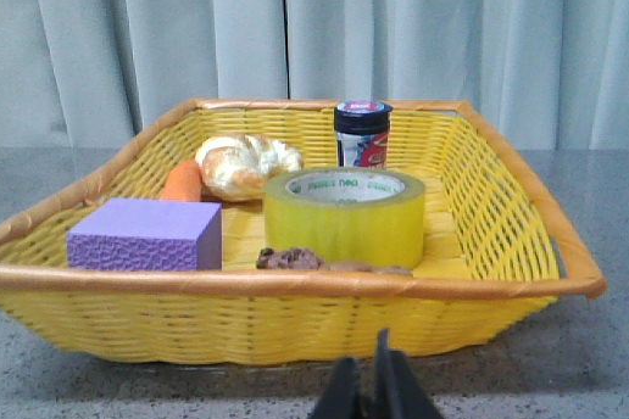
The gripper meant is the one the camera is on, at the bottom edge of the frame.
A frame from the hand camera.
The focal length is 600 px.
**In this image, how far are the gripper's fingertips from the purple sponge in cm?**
20.4

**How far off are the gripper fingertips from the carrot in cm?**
37.7

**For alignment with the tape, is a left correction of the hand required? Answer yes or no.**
Yes.

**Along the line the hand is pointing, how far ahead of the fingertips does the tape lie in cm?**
24.5

